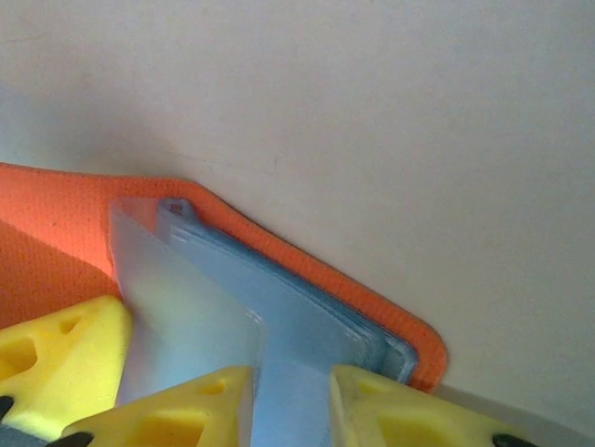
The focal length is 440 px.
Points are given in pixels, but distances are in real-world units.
Query: I'd like to know the distance between pixel 53,153 and pixel 101,82.
Result: The distance of pixel 53,153 from pixel 101,82 is about 1.9 inches.
Query: Which is at less depth: pixel 209,382 or pixel 80,13?
Result: For pixel 209,382 versus pixel 80,13, closer to the camera is pixel 209,382.
Query: Report the depth value at pixel 154,64.
Result: Relative to the camera, pixel 154,64 sits at a depth of 4.1 inches.
Query: Camera-to-pixel 53,153 range?
Result: The camera sees pixel 53,153 at a depth of 6.0 inches.
Query: Less than 1.8 inches between the lens and pixel 439,120? Reply YES or NO.
Result: NO
Query: What's the z-distance of pixel 101,82 from the camera?
Result: The camera sees pixel 101,82 at a depth of 4.8 inches.
Query: What's the z-distance of pixel 172,231 from the camera?
Result: Looking through the camera, pixel 172,231 is about 4.3 inches away.
Query: How far are pixel 172,231 and pixel 80,13 from each other?
Result: The estimated distance from pixel 80,13 to pixel 172,231 is 2.5 inches.
